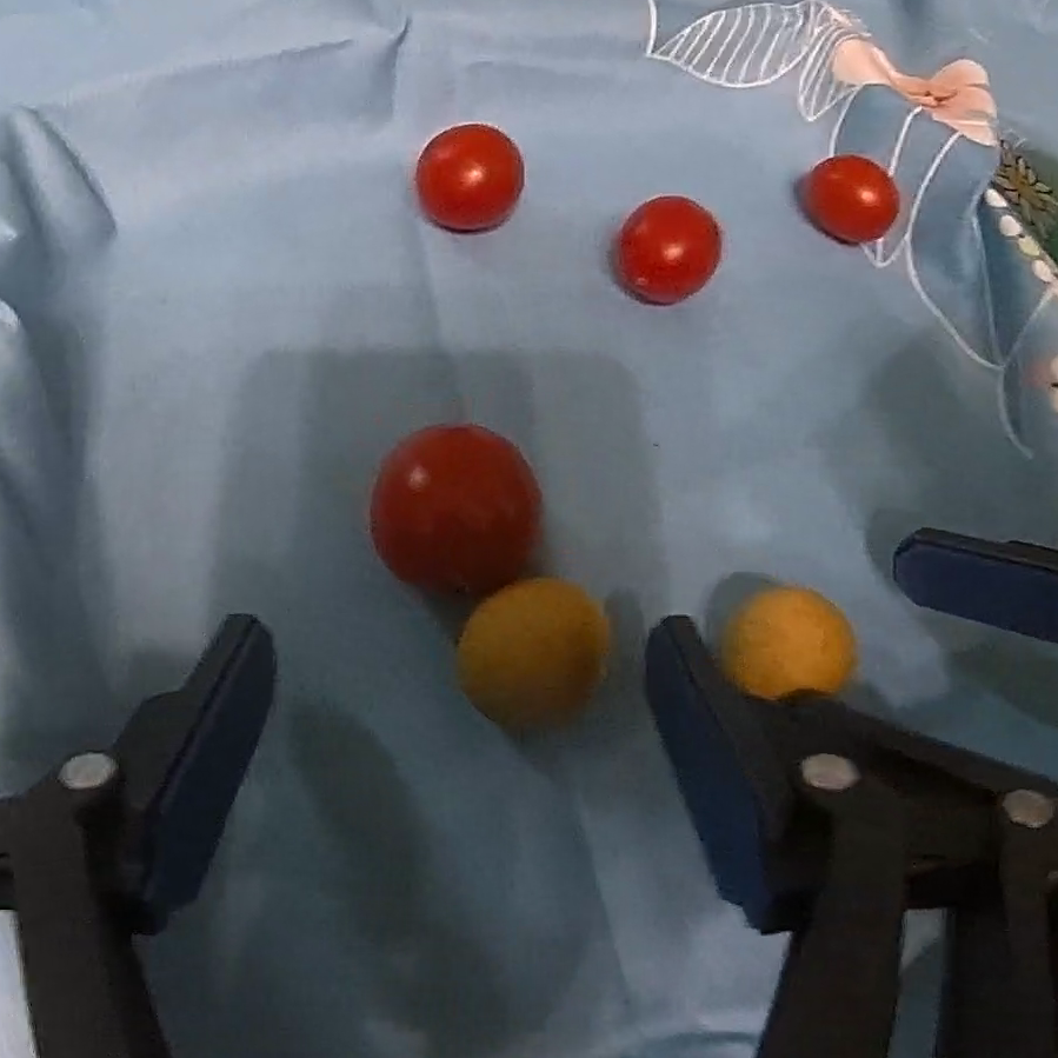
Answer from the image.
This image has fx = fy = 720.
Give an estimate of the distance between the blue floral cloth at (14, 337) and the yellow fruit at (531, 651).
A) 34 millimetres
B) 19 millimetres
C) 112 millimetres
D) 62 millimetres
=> C
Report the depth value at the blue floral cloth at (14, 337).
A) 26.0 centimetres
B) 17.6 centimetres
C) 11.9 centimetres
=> C
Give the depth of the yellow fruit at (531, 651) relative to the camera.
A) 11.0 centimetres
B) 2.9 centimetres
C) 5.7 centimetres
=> A
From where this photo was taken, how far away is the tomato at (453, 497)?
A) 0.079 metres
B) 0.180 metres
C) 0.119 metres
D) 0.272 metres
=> C
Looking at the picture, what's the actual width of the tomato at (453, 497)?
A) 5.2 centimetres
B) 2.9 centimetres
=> B
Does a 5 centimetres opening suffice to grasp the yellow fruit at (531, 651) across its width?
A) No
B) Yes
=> B
